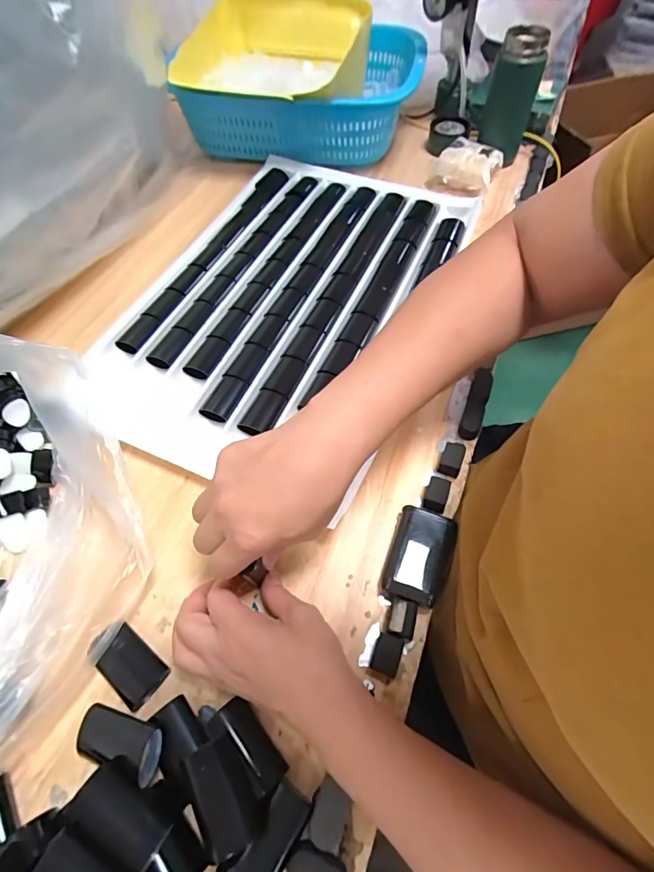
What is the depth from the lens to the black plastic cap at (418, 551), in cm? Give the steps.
Opposite edges: (434, 513), (406, 601)
Actual span across the view ≈ 7.6 cm
Apparent span = sqrt((434 - 406)^2 + (601 - 513)^2) = 92 px
Focal length ≈ 430 px
Distance = focal length * actual span / apparent span = 430 * 7.6 / 92 = 35.5 cm
